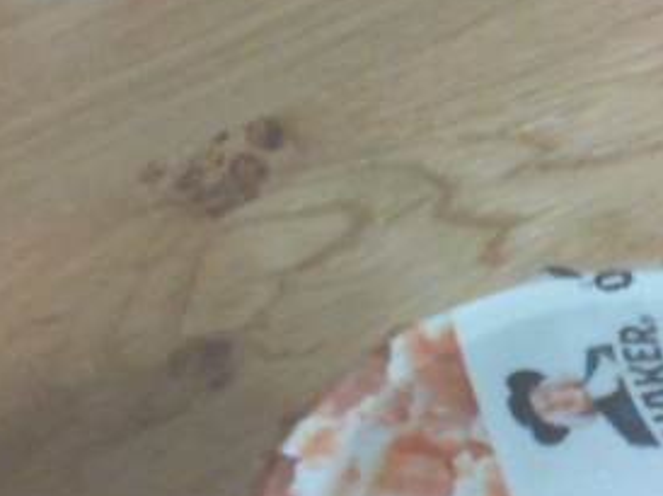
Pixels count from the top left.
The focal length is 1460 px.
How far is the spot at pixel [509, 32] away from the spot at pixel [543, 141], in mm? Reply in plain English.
distance from the spot at pixel [509, 32] to the spot at pixel [543, 141] is roughly 32 mm
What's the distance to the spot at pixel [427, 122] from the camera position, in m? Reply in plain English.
The spot at pixel [427, 122] appears at a camera distance of 0.315 m.
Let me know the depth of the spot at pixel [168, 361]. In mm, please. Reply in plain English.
Measured from the camera, the spot at pixel [168, 361] is 282 mm away.
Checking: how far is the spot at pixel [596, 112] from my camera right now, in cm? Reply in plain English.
From the viewpoint of this photo, the spot at pixel [596, 112] is 31.6 cm away.
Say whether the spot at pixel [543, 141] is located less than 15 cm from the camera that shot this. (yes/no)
No.
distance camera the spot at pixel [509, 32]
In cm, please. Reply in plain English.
Seen from the camera, the spot at pixel [509, 32] lies at a depth of 32.9 cm.
